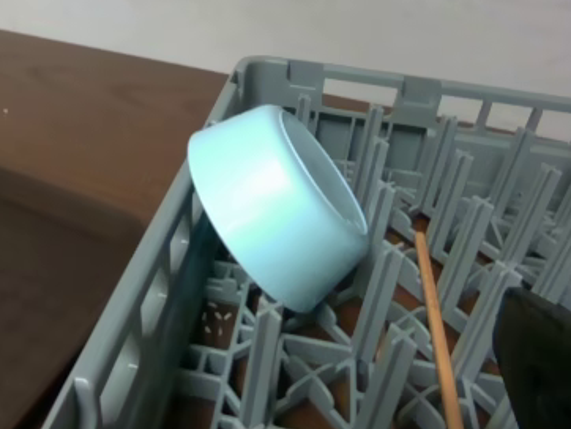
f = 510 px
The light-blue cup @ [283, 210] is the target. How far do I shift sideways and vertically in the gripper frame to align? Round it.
It's 2cm right and 5cm down in the gripper's frame.
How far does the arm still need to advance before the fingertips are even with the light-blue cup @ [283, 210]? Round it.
Something like 13cm.
